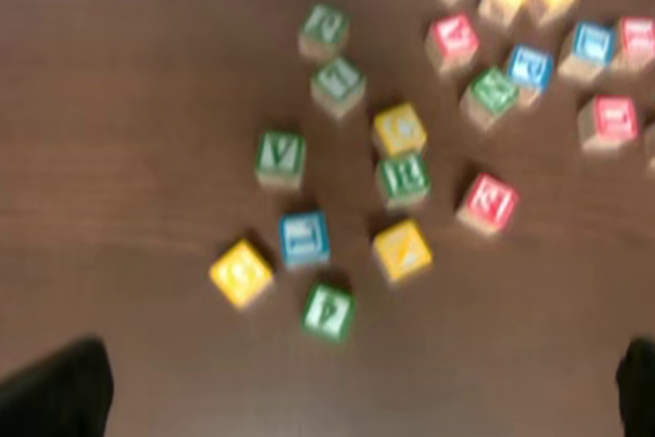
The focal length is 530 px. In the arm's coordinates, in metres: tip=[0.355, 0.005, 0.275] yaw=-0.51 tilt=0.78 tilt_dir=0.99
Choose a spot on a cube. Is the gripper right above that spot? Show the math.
Cube: pixel (243, 276)
Going straight down, the gripper lands at: (329, 358)
Offset right in the picture ≈ -0.058 m
Offset up in the picture ≈ 0.051 m
Picture right, in the arm's axes = (cos(yaw), sin(yaw)) = (cos(-0.51), sin(-0.51)) = (0.873, -0.488)
Picture up, in the arm's axes = (-sin(yaw), cos(yaw)) = (0.488, 0.873)
Move = offset right * picture right + offset up * picture up = -0.058 * (0.873, -0.488) + 0.051 * (0.488, 0.873) = (-0.026, 0.073) m
New position = tip + move = (0.355, 0.005) + (-0.026, 0.073) = (0.329, 0.078) m
Length of the move = sqrt((-0.026)^2 + 0.073^2) = 0.077 m
Lined up (within 0.02 m)? 0.077 >= 0.02, so no
